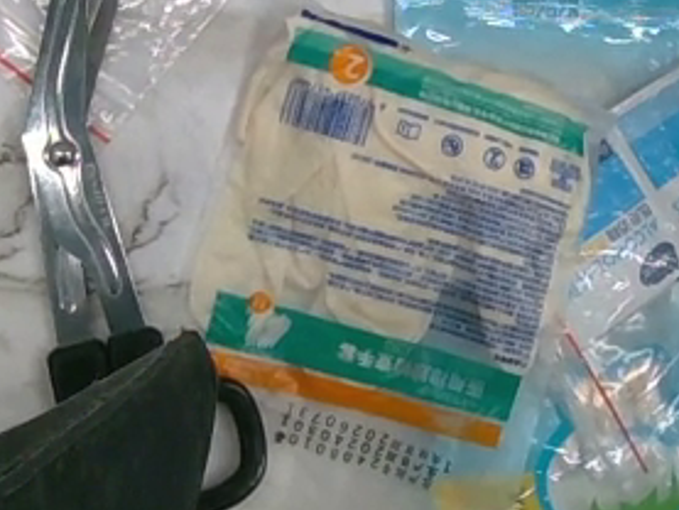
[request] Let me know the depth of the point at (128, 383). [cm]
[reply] Approximately 13.1 cm
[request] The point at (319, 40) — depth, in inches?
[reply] Approximately 9.6 in
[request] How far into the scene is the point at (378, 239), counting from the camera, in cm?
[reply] Approximately 24.3 cm
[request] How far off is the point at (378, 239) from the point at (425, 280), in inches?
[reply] Approximately 0.6 in
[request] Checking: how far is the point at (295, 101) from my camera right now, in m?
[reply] Approximately 0.242 m
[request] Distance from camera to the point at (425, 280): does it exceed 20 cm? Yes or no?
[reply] Yes
